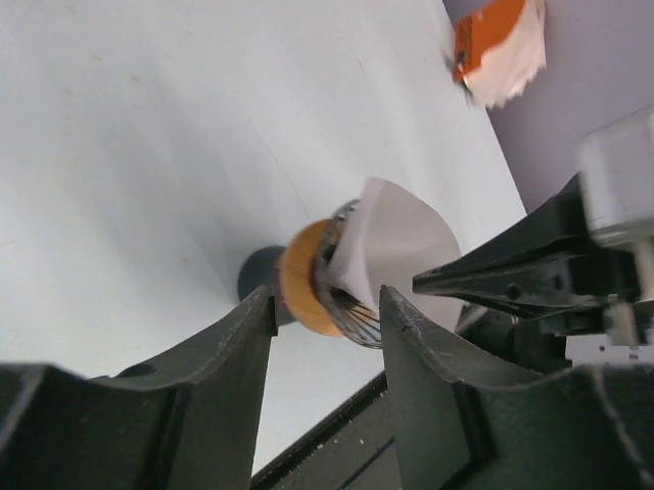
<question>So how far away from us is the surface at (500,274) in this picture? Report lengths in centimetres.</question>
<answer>21.8 centimeters</answer>
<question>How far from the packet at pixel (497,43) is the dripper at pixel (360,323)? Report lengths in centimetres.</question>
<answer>58.0 centimeters</answer>
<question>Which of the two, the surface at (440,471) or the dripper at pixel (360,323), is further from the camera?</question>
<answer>the dripper at pixel (360,323)</answer>
